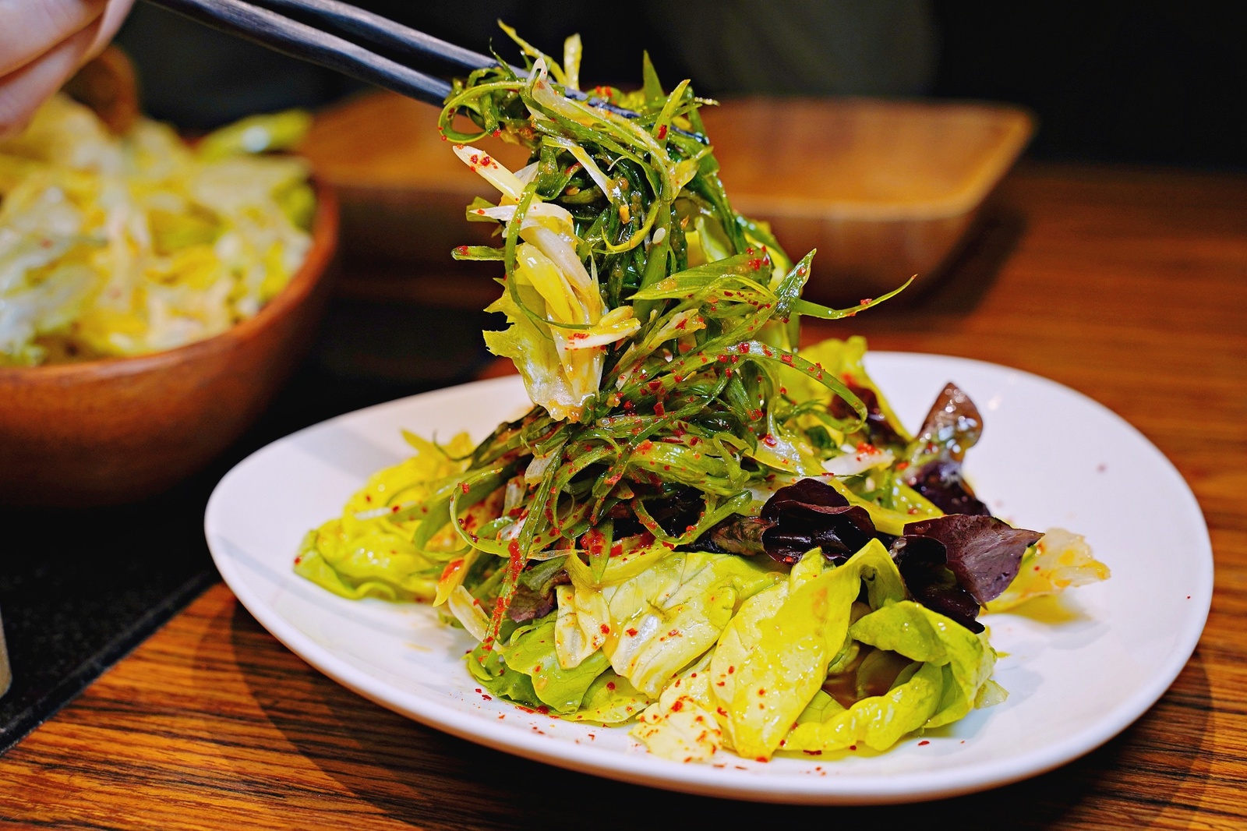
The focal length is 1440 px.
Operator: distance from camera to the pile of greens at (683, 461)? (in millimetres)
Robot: 319mm or so.
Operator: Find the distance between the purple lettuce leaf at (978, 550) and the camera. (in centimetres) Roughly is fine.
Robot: Maybe 31cm.
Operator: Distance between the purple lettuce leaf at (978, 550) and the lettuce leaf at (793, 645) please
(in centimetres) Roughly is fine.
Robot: Somewhere around 5cm.
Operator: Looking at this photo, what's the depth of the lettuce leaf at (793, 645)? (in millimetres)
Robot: I'd estimate 306mm.
